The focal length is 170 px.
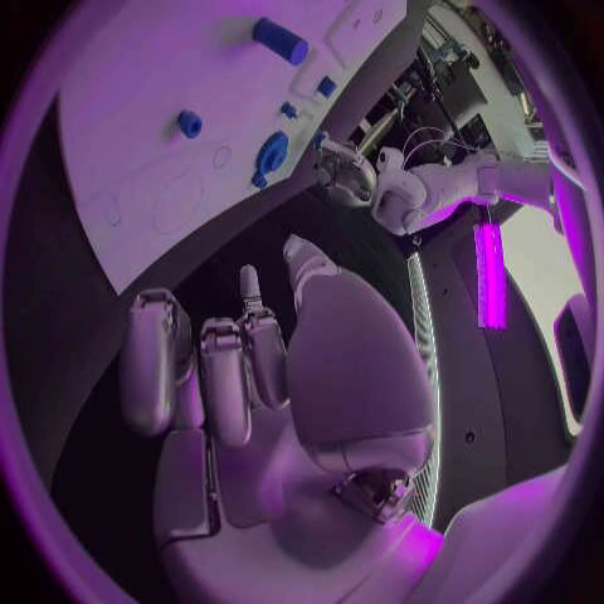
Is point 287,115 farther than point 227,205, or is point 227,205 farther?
point 227,205

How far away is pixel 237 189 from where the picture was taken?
22.5 centimetres

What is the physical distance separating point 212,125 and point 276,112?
97 millimetres

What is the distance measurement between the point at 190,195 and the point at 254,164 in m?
0.110

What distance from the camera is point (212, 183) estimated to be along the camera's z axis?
0.544 feet

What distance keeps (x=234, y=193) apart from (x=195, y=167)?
10.4cm

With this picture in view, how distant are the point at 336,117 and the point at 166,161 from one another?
1.282 ft

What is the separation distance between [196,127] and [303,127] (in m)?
0.238

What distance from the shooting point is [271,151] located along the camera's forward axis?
204 mm

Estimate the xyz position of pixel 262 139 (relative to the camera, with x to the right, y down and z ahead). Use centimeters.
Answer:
(-4.6, -17.1, 18.1)

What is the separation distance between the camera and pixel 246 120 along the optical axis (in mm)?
133

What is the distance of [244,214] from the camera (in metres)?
0.339

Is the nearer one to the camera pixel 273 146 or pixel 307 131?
pixel 273 146

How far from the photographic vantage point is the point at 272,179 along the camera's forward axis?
0.306 m

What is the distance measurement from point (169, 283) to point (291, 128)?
10.92 inches

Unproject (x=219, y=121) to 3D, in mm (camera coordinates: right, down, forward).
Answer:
(-68, -127, 108)

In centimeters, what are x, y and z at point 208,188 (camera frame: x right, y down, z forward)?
(-10.4, -10.7, 16.6)

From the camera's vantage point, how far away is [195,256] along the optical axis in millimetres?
262

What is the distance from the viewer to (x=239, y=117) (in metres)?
0.122

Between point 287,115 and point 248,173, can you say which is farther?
point 248,173

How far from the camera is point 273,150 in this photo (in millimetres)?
205
